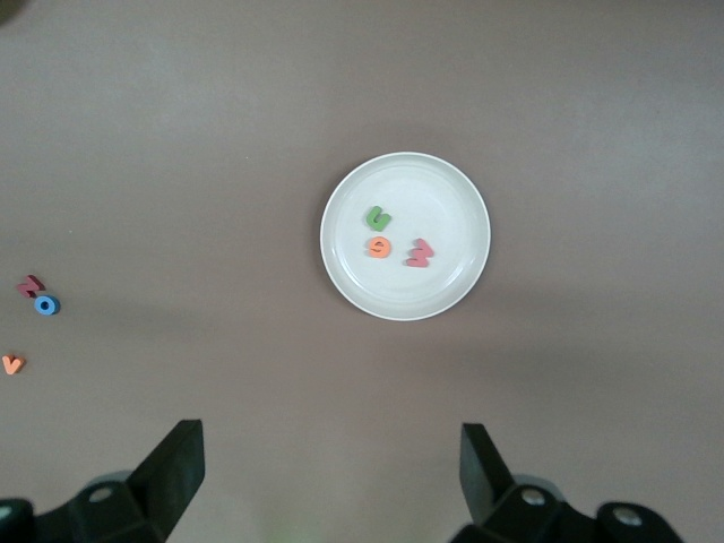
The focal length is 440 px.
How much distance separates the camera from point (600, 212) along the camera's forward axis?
1.729ft

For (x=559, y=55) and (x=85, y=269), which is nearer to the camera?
(x=559, y=55)

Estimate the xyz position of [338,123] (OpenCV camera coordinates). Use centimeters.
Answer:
(-3.0, -17.3, 50.5)

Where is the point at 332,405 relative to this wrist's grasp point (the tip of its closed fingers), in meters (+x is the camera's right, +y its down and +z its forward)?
(-0.033, 0.117, 0.420)

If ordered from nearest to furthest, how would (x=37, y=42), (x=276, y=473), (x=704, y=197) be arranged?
(x=37, y=42) → (x=704, y=197) → (x=276, y=473)

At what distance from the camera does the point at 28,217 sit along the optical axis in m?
0.530

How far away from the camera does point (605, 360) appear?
0.568 metres

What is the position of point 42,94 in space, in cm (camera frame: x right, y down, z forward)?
(-37.1, -20.6, 49.9)

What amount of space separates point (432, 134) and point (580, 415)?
420mm

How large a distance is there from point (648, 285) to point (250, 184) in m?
0.508

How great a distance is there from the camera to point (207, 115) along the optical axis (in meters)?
0.503

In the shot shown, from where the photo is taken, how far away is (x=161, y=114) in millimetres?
503

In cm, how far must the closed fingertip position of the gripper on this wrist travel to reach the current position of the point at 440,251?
39.2

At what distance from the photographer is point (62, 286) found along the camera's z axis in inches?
21.60

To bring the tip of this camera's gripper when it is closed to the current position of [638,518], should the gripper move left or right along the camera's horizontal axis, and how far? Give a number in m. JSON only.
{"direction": "right", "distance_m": 0.070}

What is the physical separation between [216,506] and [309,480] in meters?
0.141

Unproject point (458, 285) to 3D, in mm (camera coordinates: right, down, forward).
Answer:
(114, 15, 532)

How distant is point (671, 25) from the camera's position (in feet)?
1.586

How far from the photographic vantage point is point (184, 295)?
551 mm

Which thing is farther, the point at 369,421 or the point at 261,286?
the point at 369,421

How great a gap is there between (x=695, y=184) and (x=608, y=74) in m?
0.172

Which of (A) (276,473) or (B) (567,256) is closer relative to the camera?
(B) (567,256)

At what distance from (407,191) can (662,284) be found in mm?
343

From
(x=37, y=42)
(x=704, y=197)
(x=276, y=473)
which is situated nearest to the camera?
(x=37, y=42)

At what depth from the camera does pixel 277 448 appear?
59.9 centimetres

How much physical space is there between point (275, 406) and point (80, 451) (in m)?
0.284

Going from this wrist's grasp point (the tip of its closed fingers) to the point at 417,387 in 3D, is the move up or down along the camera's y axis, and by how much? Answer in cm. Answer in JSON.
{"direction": "down", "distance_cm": 9.1}
